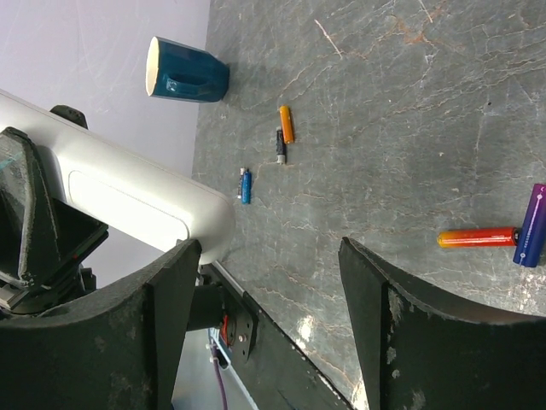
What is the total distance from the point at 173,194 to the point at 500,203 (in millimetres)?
178

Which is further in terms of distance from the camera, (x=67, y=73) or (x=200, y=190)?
(x=67, y=73)

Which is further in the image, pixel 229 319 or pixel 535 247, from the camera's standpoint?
pixel 229 319

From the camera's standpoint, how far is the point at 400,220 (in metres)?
0.246

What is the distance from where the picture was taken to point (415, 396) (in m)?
0.077

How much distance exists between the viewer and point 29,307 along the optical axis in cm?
21.6

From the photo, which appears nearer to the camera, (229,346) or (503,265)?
(503,265)

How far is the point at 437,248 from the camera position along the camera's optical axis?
0.220 metres

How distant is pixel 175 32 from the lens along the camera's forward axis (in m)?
0.637

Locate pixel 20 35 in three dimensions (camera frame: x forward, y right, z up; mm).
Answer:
(533, -405, 274)

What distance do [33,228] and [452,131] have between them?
0.244 m

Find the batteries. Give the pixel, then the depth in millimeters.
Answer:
(477, 238), 190 millimeters

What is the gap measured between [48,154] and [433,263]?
0.754ft

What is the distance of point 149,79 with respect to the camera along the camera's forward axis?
497mm

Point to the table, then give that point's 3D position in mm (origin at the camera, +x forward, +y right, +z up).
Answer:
(409, 128), at (241, 100, 56)

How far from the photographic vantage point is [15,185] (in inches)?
5.89

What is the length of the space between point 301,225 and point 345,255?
21.4cm

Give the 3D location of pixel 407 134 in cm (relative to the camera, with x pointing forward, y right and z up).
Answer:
(24.3, 9.9, 5.2)

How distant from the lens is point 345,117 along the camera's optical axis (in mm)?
298
